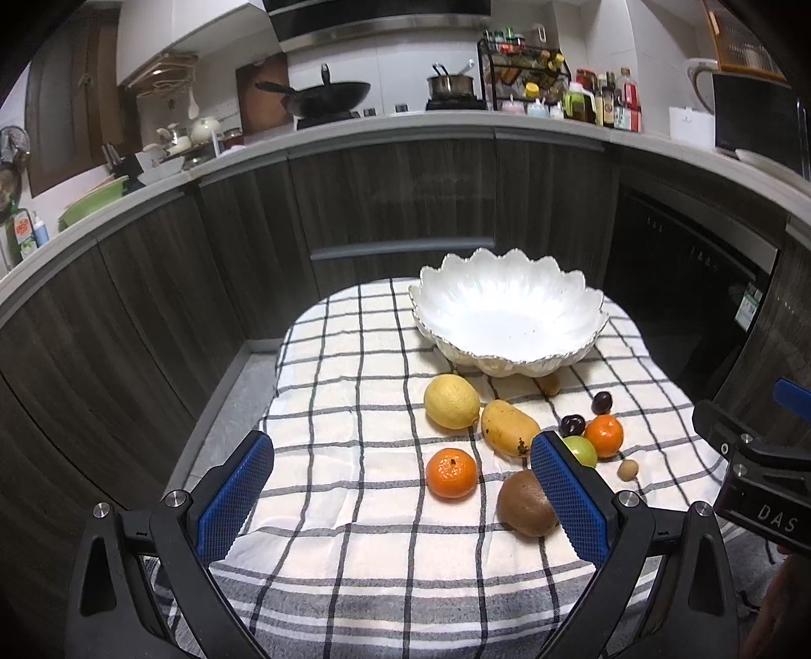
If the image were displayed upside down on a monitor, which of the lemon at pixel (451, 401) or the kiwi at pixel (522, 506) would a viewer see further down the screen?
the lemon

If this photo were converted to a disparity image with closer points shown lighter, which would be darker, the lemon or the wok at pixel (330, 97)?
the wok

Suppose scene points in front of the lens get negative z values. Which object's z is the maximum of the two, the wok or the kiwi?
the kiwi

